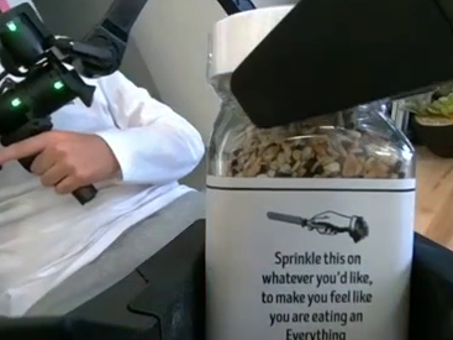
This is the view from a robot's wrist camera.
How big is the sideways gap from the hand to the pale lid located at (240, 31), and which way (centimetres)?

left by 1.4 cm

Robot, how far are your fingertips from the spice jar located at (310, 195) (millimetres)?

~40 mm

